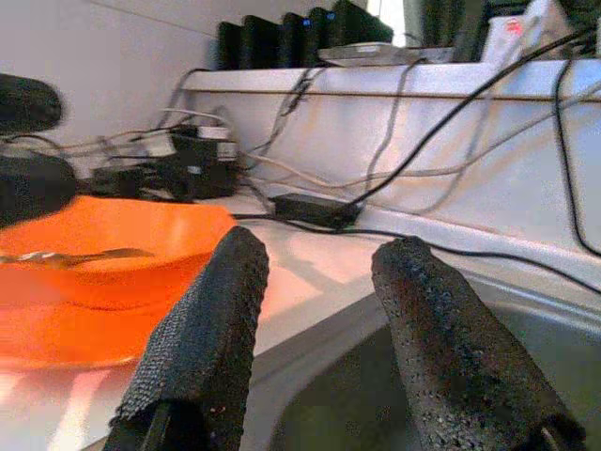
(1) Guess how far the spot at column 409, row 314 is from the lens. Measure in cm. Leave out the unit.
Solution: 7.9
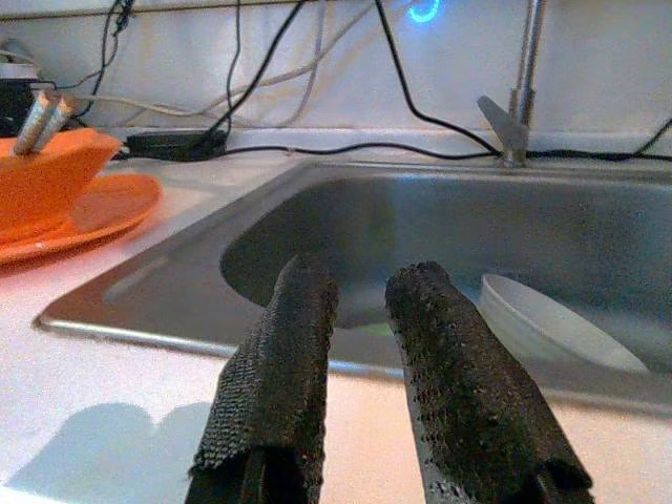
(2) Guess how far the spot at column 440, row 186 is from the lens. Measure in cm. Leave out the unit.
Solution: 50.3
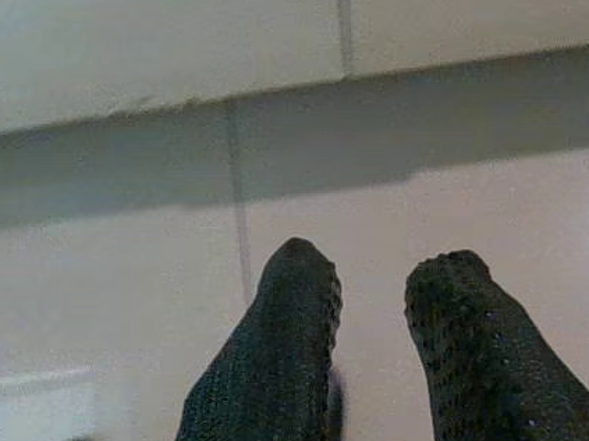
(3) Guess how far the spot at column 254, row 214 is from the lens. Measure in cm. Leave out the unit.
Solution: 71.1
